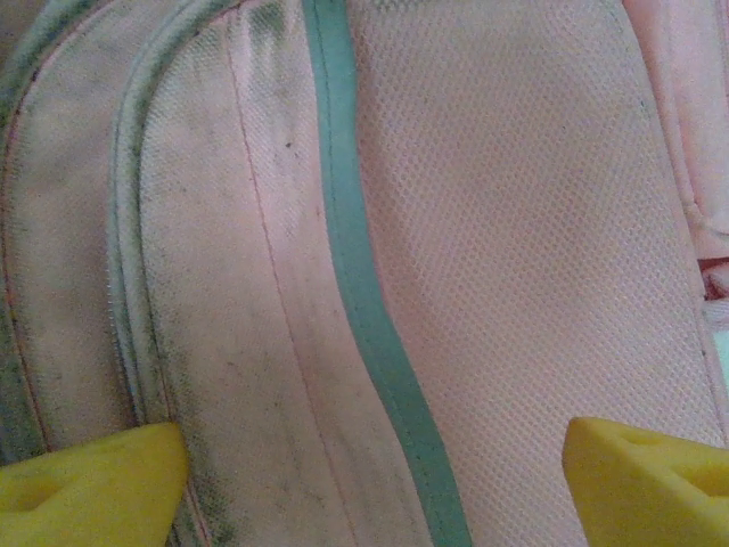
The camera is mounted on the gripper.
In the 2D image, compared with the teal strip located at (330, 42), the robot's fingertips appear lower.
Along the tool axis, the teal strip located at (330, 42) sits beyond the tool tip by 4.5cm.
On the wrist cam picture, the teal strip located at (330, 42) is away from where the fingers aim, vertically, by 7.7cm up.
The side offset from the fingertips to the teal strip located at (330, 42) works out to 0.9cm left.
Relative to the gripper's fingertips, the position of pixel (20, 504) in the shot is lower.
